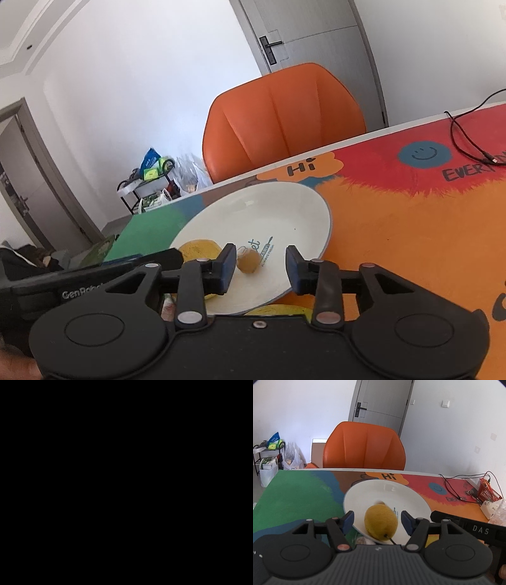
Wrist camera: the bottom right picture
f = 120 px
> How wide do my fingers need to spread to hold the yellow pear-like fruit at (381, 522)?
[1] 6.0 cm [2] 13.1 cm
1
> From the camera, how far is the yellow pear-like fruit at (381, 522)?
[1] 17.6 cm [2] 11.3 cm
1
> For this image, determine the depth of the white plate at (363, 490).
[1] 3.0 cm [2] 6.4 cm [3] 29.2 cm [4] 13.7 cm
3
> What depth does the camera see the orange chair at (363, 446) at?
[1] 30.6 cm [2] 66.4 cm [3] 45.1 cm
2
